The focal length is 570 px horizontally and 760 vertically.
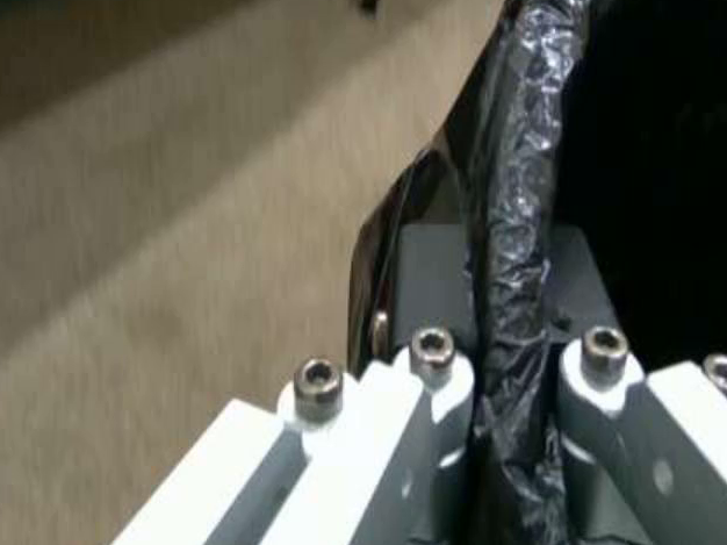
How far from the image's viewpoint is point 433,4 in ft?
2.81

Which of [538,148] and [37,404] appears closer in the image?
[538,148]

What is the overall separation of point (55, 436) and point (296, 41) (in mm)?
432

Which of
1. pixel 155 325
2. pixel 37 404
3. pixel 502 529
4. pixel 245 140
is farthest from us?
pixel 245 140

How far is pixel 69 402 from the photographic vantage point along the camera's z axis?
0.43m

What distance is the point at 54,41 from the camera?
575mm

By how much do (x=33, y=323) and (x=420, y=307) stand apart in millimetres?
424

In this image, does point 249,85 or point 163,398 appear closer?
point 163,398

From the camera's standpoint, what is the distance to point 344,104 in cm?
67.1

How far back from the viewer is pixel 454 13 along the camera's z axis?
864 millimetres

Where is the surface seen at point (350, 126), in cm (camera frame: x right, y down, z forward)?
(-1.4, -12.8, 65.7)

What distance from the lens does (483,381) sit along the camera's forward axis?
96 mm

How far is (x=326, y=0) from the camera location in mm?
765

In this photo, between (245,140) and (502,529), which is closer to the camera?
(502,529)

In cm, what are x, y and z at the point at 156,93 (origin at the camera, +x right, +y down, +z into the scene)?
(-20.6, -13.6, 58.5)

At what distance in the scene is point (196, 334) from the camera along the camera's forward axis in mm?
479

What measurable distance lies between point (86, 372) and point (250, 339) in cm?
11.9

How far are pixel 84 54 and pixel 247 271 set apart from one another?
0.24 m

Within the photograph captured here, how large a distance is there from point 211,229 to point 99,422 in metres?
0.16

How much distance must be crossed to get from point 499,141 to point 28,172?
0.50m

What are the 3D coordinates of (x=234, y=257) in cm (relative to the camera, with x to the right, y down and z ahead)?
(-11.4, -1.1, 52.3)

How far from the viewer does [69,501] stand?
0.40m

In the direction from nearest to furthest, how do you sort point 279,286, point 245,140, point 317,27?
point 279,286, point 245,140, point 317,27
